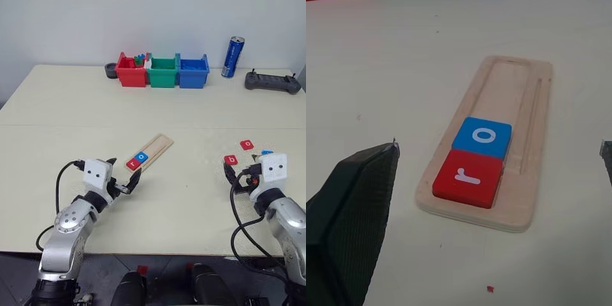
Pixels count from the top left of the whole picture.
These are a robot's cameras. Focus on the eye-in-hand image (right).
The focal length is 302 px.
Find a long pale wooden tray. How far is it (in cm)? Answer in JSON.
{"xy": [528, 105], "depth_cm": 21.3}
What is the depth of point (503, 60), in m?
0.265
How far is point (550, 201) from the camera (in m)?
0.155
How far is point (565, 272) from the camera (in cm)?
12.3
